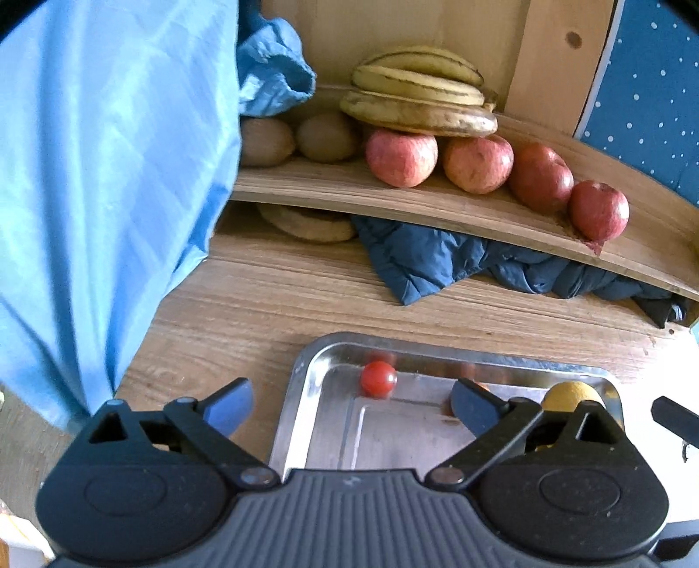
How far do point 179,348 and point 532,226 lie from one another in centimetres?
33.2

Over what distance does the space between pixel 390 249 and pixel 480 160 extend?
0.115 metres

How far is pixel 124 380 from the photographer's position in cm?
21.8

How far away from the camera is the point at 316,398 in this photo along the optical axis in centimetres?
22.6

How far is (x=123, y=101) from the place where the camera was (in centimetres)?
15.9

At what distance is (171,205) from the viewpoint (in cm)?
21.7

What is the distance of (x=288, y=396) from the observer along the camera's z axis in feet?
0.696

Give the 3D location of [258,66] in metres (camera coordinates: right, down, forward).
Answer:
(-0.083, -0.209, 0.222)

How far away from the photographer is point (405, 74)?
0.223 m

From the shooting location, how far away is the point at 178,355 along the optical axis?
0.781ft

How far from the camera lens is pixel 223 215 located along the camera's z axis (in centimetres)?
33.6

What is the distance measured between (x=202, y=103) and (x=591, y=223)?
361mm

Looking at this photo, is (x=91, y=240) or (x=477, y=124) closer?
(x=91, y=240)

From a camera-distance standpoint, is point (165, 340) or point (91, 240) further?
point (165, 340)

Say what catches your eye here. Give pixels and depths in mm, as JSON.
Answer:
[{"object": "steel tray", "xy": [306, 372], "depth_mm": 224}, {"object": "small red tomato", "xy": [377, 379], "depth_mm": 222}, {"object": "dark blue jacket", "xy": [437, 261], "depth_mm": 278}, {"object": "curved wooden shelf", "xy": [437, 210], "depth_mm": 264}]

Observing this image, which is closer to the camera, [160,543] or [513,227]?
[160,543]

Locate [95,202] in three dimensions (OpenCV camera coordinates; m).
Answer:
(-0.188, -0.073, 0.172)

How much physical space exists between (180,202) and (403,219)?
0.185 metres
